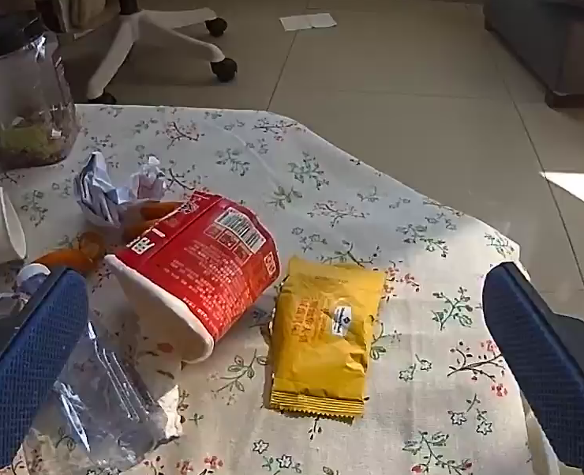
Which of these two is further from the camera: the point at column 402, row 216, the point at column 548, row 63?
point at column 548, row 63
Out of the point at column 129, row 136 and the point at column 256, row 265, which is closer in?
point at column 256, row 265
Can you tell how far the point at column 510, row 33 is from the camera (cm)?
119.2
